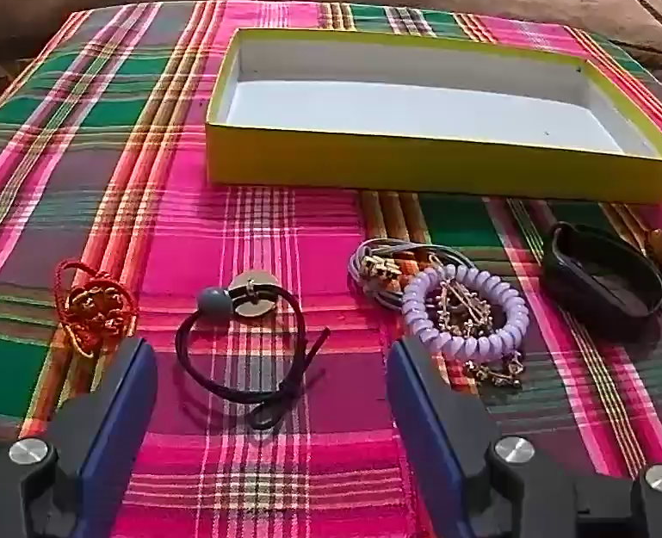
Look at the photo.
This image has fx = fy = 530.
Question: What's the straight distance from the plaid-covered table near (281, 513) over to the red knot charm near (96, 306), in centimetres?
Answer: Roughly 10.1 centimetres in a straight line.

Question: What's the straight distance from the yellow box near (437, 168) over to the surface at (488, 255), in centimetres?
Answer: Roughly 5.1 centimetres in a straight line.

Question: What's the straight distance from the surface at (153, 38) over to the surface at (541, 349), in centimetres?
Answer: Roughly 39.0 centimetres in a straight line.

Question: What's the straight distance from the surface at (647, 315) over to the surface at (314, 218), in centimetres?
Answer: Roughly 16.0 centimetres in a straight line.

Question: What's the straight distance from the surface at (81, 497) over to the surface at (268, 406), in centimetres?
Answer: Roughly 10.8 centimetres in a straight line.

